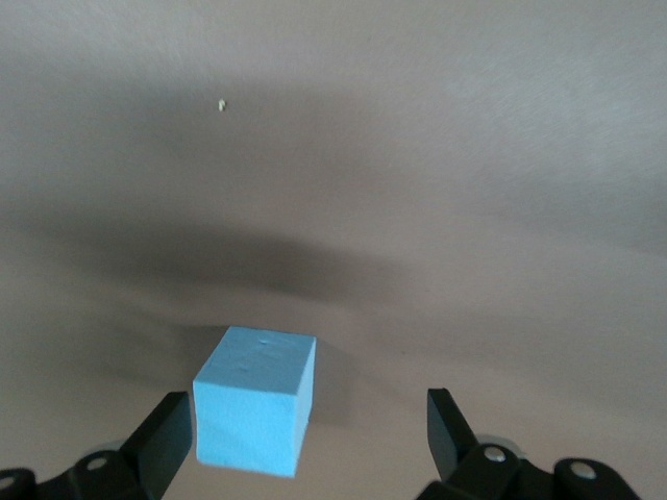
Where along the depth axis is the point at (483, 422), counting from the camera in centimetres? 27.6 centimeters
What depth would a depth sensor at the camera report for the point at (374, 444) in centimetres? 29.3 centimeters
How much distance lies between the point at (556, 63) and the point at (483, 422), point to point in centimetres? 22.6 centimeters
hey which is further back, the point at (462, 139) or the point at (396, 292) the point at (396, 292)
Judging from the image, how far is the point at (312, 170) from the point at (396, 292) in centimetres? 9.0 centimeters
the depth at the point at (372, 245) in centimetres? 24.3 centimeters
